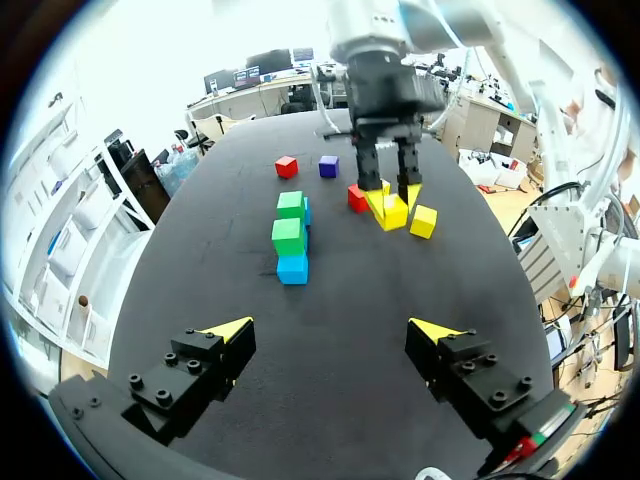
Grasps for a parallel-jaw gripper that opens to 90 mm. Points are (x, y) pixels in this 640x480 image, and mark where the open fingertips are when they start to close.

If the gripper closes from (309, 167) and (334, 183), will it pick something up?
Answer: No

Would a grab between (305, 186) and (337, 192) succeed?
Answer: No

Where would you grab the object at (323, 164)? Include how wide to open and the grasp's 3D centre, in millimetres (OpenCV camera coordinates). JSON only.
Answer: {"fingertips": [[313, 170], [344, 174]], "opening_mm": 60, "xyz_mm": [-2, -133, 375]}

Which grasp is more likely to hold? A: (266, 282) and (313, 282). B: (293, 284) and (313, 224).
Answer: B

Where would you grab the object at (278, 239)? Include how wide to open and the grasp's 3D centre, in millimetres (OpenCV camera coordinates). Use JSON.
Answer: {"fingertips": [[270, 255], [314, 252]], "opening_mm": 53, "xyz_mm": [-44, 11, 240]}

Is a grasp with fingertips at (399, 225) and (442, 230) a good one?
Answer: Yes

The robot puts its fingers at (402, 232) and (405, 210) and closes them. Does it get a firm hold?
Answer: No

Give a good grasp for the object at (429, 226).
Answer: [[405, 220], [438, 231]]

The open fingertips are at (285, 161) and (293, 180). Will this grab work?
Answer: Yes

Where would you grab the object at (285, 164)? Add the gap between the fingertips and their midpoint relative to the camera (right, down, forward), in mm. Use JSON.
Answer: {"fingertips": [[273, 179], [302, 163]], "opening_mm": 73, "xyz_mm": [-81, -145, 391]}

